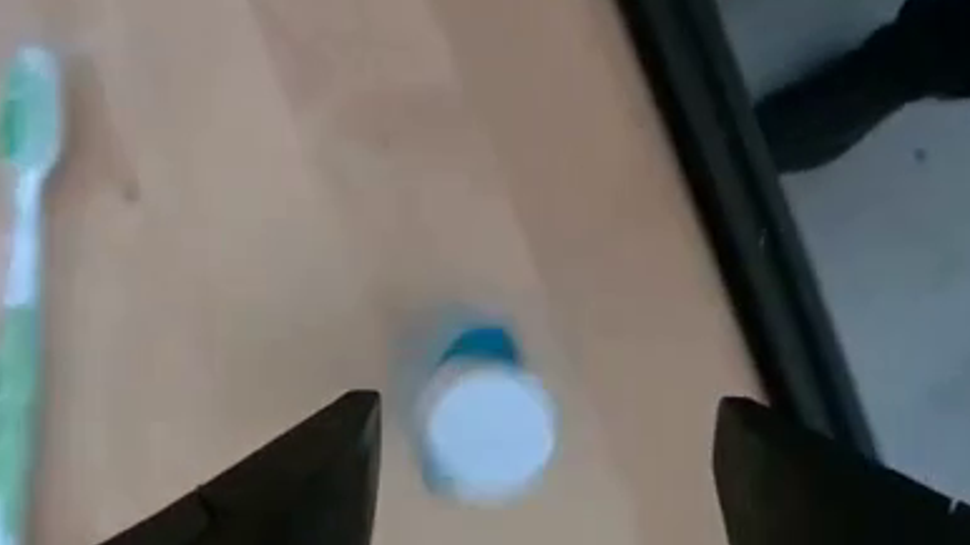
How wide is the white cap located at [488, 413] from the gripper's point of view?
about 0.9 inches
How far away from the viewer does the white cap located at [488, 413] sit?
about 5.5 inches
how far apart the white cap located at [488, 413] and the green toothbrush located at [28, 131]
about 5.7 inches
